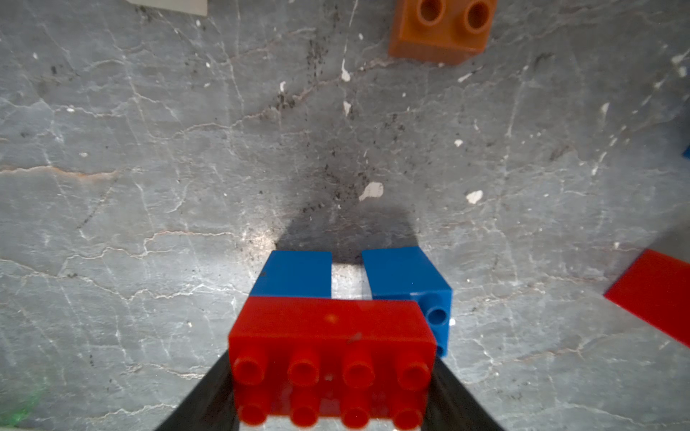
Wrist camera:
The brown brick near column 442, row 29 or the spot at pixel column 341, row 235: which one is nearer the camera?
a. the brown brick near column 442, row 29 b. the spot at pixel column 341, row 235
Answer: a
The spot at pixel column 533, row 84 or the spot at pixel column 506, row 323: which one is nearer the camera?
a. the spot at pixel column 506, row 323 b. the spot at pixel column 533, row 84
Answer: b
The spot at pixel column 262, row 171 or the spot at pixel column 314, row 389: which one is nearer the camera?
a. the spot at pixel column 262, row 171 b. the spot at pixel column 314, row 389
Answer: b
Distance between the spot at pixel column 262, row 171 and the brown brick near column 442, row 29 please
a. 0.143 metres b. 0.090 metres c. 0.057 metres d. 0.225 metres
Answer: b
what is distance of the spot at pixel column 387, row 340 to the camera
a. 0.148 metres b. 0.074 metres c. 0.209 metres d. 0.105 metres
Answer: b
